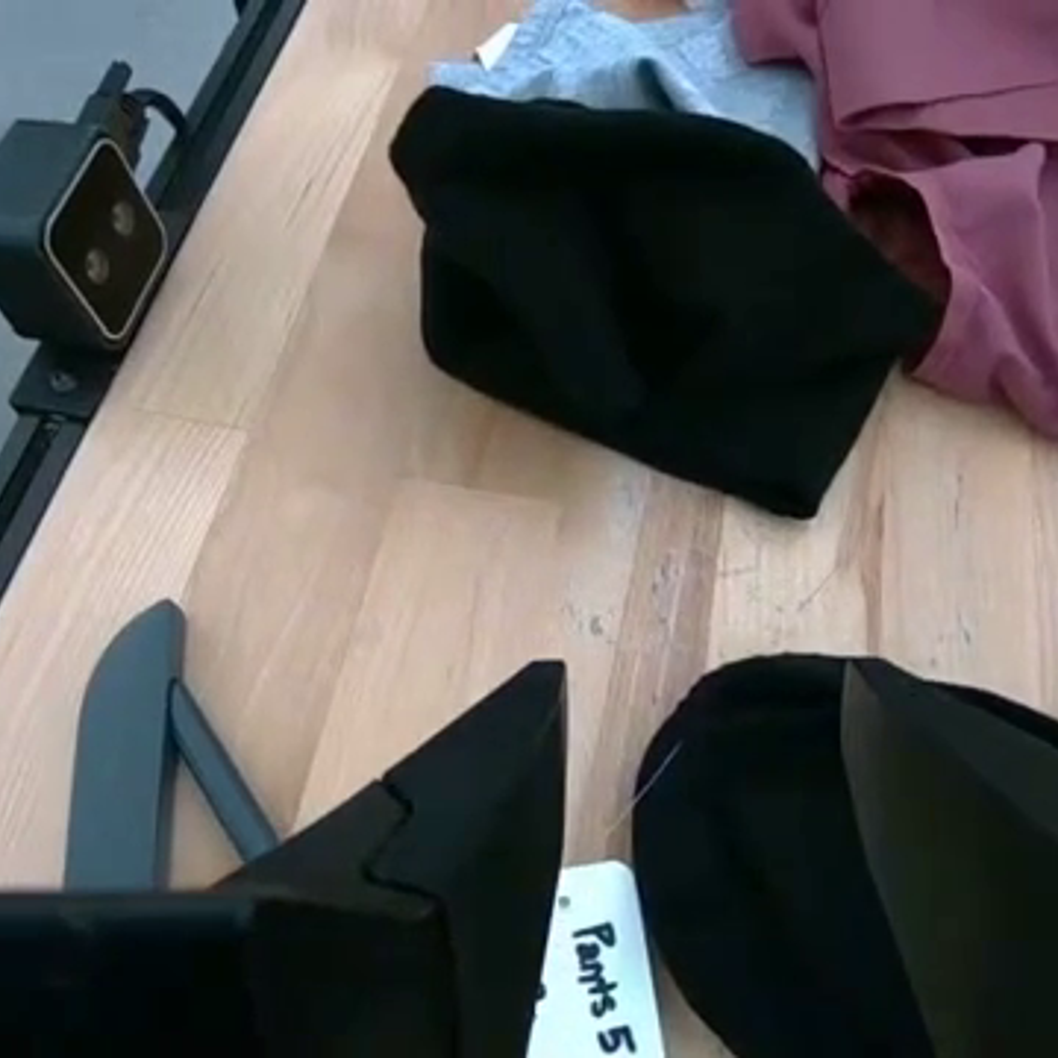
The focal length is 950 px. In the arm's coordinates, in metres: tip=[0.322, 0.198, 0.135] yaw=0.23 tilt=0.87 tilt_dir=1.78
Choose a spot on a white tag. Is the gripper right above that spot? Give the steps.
White tag: pixel (603, 971)
Spot straight below the gripper: (637, 872)
Offset right in the picture ~ -0.007 m
Offset up in the picture ~ -0.019 m
Picture right, in the arm's axes = (cos(yaw), sin(yaw)) = (cos(0.23), sin(0.23)) = (0.974, 0.228)
Picture up, in the arm's axes = (-sin(yaw), cos(yaw)) = (-0.228, 0.974)
Move = offset right * picture right + offset up * picture up = -0.007 * (0.974, 0.228) + (-0.019) * (-0.228, 0.974) = (-0.002, -0.020) m
New position = tip + move = (0.322, 0.198) + (-0.002, -0.020) = (0.320, 0.178) m
Distance to move = sqrt((-0.002)**2 + (-0.020)**2) = 0.02010 m
Lined up (within 0.02 m)? 0.02010 >= 0.02, so no
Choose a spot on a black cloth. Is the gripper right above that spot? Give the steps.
Black cloth: pixel (771, 839)
Spot straight below the gripper: (637, 872)
Offset right in the picture ~ 0.028 m
Offset up in the picture ~ 0.005 m
Picture right, in the arm's axes = (cos(yaw), sin(yaw)) = (cos(0.23), sin(0.23)) = (0.974, 0.228)
Picture up, in the arm's axes = (-sin(yaw), cos(yaw)) = (-0.228, 0.974)
Move = offset right * picture right + offset up * picture up = 0.028 * (0.974, 0.228) + 0.005 * (-0.228, 0.974) = (0.026, 0.011) m
New position = tip + move = (0.322, 0.198) + (0.026, 0.011) = (0.348, 0.209) m
Distance to move = sqrt(0.026**2 + 0.011**2) = 0.028 m
Lined up (within 0.02 m)? 0.028 >= 0.02, so no
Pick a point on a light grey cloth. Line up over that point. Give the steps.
Light grey cloth: pixel (606, 60)
Spot straight below the gripper: (637, 872)
Offset right in the picture ~ -0.009 m
Offset up in the picture ~ 0.229 m
Picture right, in the arm's axes = (cos(yaw), sin(yaw)) = (cos(0.23), sin(0.23)) = (0.974, 0.228)
Picture up, in the arm's axes = (-sin(yaw), cos(yaw)) = (-0.228, 0.974)
Move = offset right * picture right + offset up * picture up = -0.009 * (0.974, 0.228) + 0.229 * (-0.228, 0.974) = (-0.061, 0.221) m
New position = tip + move = (0.322, 0.198) + (-0.061, 0.221) = (0.261, 0.419) m
Distance to move = sqrt((-0.061)**2 + 0.221**2) = 0.229 m
Lined up before moving (within 0.02 m)? 0.229 >= 0.02, so no
